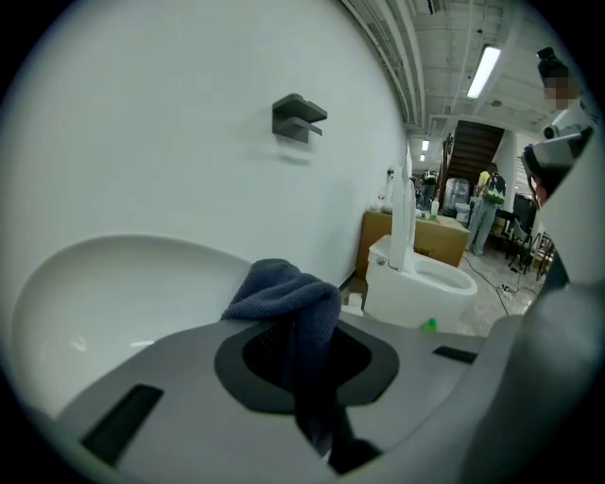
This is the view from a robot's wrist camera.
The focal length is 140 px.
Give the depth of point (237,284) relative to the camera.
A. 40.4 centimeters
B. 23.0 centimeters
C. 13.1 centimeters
A. 40.4 centimeters
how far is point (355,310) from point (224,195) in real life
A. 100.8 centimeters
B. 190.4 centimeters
A. 100.8 centimeters
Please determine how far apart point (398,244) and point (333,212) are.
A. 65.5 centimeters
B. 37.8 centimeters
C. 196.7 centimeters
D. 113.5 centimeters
B. 37.8 centimeters
